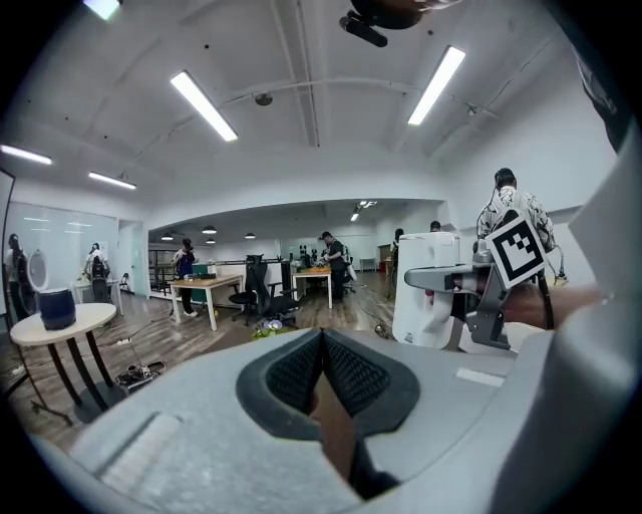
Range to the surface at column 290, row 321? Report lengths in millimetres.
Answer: Depth: 2326 millimetres.
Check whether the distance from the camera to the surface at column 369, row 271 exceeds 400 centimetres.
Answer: yes
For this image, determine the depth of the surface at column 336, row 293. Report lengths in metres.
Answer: 3.605 metres.
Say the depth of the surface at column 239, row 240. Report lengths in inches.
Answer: The depth is 207.8 inches.
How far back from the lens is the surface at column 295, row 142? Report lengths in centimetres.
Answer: 276.3 centimetres, roughly.
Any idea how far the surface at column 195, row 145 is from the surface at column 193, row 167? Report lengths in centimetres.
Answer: About 84.5 centimetres apart.
